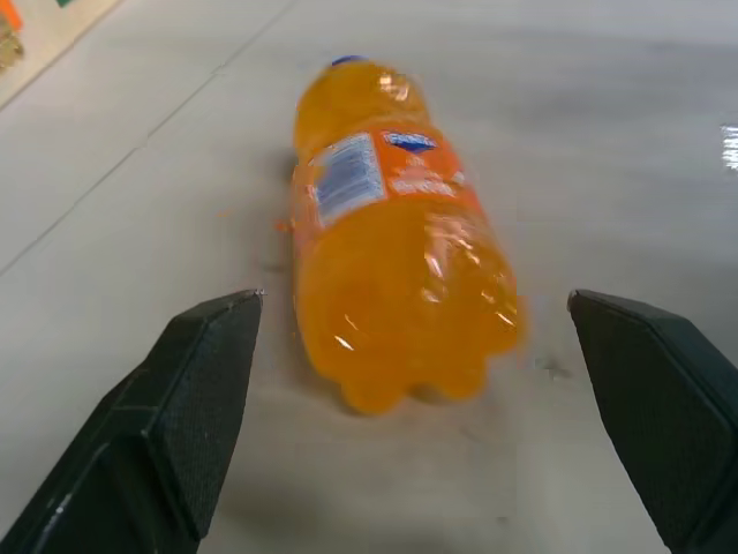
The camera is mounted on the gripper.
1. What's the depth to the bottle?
0.109m
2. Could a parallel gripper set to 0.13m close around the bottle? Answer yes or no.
yes
